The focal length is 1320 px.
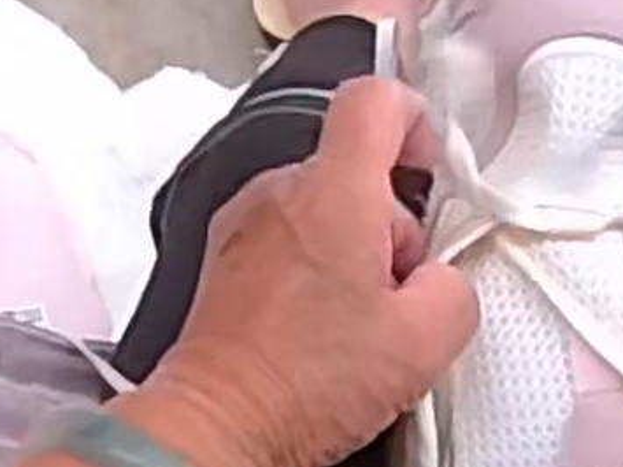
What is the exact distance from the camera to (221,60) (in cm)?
85.1

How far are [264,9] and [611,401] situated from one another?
492 millimetres

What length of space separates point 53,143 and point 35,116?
0.046ft

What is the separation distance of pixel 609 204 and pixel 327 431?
0.126 metres

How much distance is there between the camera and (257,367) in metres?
0.323

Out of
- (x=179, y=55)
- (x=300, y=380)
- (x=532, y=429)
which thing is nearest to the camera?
(x=300, y=380)

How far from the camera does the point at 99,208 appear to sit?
0.604 meters

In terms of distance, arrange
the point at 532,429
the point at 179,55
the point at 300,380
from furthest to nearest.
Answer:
1. the point at 179,55
2. the point at 532,429
3. the point at 300,380

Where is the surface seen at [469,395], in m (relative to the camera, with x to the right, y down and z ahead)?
(0.047, 0.048, 0.386)

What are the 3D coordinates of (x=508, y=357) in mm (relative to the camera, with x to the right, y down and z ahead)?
(58, 36, 384)

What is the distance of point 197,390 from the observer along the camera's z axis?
323 mm

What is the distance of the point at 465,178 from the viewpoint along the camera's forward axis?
1.297 feet

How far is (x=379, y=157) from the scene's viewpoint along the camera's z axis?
35.2cm

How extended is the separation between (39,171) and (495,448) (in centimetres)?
29.2

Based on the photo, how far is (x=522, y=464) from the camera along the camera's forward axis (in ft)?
1.238

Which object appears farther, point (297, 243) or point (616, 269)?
point (616, 269)

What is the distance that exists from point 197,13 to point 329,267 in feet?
1.829

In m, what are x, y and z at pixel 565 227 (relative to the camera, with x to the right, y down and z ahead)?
(0.075, -0.002, 0.389)

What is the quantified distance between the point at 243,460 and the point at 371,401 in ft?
0.121

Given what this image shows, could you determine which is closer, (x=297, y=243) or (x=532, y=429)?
(x=297, y=243)

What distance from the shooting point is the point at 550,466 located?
37.5 centimetres

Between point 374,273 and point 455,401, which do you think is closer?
point 374,273

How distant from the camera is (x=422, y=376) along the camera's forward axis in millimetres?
340
